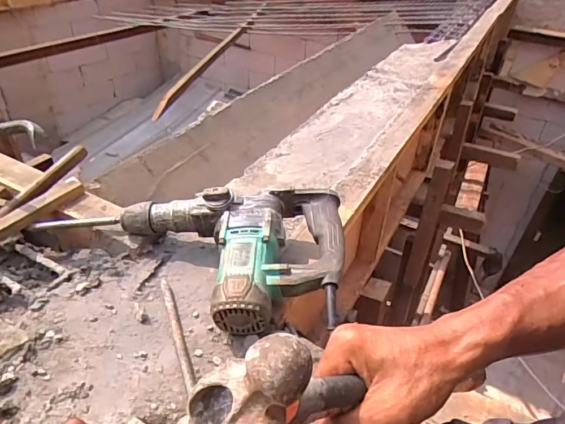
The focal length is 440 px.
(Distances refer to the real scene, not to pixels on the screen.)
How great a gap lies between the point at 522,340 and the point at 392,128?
0.85m

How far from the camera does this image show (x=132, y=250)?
738 mm

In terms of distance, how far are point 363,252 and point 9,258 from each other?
866 mm

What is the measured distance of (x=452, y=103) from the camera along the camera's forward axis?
1.83 m

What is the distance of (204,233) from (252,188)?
21.9 centimetres

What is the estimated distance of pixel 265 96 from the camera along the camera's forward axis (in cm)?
142.6

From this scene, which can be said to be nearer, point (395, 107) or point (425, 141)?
point (395, 107)

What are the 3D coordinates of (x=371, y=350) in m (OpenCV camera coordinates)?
(0.062, 0.096, 0.305)

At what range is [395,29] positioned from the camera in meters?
2.42

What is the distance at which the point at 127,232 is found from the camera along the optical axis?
0.74 m

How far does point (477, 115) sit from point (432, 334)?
2293 mm

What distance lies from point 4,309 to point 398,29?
2355 millimetres

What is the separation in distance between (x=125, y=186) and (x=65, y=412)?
0.64 m

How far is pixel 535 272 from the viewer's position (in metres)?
0.38

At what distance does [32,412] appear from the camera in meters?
0.51

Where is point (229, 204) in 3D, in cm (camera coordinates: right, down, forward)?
(-8.3, -1.2, 69.3)

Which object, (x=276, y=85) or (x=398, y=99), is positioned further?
(x=276, y=85)

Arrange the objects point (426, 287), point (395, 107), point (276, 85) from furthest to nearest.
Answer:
point (426, 287), point (276, 85), point (395, 107)

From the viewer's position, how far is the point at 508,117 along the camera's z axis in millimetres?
2244

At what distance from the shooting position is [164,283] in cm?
68.2

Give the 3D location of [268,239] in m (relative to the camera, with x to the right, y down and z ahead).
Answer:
(-0.020, 0.040, 0.635)

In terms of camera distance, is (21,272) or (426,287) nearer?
(21,272)

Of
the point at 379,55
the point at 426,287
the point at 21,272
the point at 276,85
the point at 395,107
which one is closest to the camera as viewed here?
the point at 21,272
